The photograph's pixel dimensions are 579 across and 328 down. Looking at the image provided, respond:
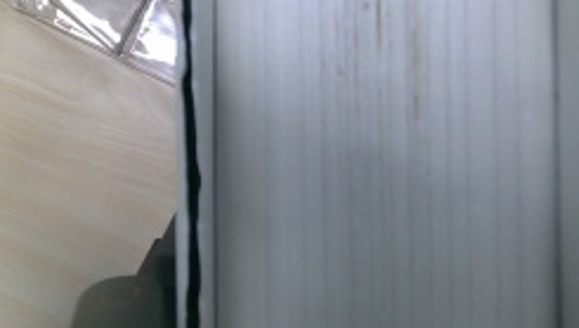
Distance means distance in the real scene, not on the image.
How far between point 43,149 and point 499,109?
0.30 m

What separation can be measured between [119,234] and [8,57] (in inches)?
5.08

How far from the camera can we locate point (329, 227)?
0.205ft

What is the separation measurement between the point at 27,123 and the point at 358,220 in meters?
0.30

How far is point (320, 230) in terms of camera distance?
63 millimetres

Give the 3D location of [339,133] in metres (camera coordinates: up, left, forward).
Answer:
(0.004, -0.006, 0.063)

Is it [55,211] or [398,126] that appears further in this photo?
[55,211]

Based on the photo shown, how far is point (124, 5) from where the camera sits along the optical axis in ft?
1.02

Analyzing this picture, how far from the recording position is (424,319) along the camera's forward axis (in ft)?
0.20

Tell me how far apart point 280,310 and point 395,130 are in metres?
0.03

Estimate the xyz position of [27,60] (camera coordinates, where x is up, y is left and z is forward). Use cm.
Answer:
(6.3, 16.0, 31.4)

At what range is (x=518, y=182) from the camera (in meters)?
0.06

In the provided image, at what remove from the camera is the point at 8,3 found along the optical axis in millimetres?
317

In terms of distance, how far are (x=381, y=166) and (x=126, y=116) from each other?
27.0 centimetres

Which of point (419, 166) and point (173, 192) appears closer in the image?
point (419, 166)

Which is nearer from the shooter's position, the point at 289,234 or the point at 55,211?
the point at 289,234

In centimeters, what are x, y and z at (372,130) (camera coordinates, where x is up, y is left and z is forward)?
(0.4, -1.0, 6.2)

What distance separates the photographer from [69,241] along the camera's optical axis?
30.4 cm

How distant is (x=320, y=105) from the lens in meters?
0.06

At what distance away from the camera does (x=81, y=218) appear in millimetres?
305

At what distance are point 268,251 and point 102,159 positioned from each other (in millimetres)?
266
